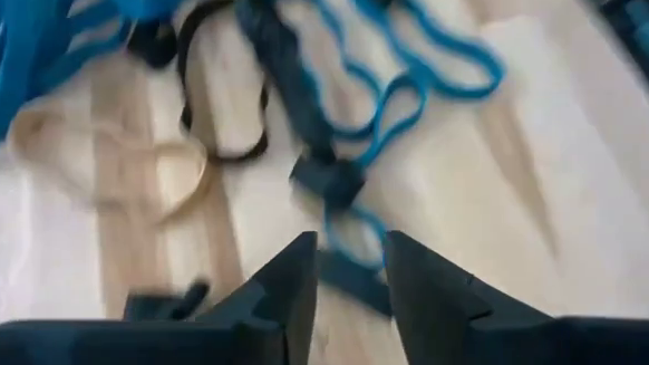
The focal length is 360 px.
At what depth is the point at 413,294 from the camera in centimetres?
8.2

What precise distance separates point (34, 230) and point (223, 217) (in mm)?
125

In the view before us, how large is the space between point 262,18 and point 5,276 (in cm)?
23.8

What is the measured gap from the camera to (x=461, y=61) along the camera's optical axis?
0.278 m

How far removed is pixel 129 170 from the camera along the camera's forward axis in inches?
9.77

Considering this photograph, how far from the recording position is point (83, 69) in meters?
0.278

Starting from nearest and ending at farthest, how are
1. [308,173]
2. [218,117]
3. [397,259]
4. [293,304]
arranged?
[293,304]
[397,259]
[308,173]
[218,117]

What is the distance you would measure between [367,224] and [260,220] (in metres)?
0.069

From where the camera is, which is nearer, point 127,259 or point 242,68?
point 127,259

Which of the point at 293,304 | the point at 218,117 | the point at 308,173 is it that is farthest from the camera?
the point at 218,117

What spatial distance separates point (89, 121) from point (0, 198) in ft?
0.251

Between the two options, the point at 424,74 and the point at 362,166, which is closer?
the point at 362,166

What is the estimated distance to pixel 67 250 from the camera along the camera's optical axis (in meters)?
0.229

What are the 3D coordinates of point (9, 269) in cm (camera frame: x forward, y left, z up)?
(22.5, 20.0, -5.5)

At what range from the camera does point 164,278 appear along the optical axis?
22.2cm

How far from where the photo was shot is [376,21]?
0.289 metres

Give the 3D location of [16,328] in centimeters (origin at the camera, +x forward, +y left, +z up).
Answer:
(3.4, 3.0, -1.4)

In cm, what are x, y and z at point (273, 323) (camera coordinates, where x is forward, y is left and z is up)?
(5.6, 0.8, -2.2)

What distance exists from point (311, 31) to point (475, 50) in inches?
5.02

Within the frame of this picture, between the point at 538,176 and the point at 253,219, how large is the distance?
193mm

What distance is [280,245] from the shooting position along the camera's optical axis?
22.9 centimetres

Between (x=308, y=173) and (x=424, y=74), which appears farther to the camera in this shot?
(x=424, y=74)

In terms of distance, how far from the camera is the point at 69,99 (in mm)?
269
